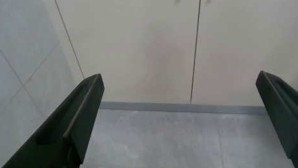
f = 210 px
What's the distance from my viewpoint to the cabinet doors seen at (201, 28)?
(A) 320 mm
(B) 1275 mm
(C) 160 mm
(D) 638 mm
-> D
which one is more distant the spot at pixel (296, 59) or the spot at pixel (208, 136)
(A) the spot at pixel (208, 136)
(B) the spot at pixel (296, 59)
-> A
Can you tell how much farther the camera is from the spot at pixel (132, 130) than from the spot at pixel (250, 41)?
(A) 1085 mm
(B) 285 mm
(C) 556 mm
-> B
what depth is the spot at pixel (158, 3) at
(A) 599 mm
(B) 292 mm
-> A
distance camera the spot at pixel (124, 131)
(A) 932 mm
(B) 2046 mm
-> A
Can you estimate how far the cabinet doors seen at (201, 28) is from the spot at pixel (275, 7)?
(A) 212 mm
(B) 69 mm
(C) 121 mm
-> A
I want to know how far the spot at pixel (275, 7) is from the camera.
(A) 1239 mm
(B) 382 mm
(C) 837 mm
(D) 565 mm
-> D
